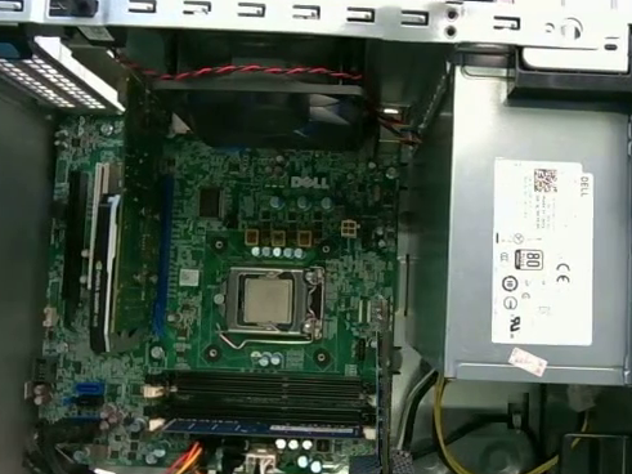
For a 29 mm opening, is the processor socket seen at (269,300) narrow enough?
no
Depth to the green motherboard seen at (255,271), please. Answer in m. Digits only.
0.352
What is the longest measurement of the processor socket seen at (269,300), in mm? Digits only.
66
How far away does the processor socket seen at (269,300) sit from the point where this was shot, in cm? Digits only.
34.9
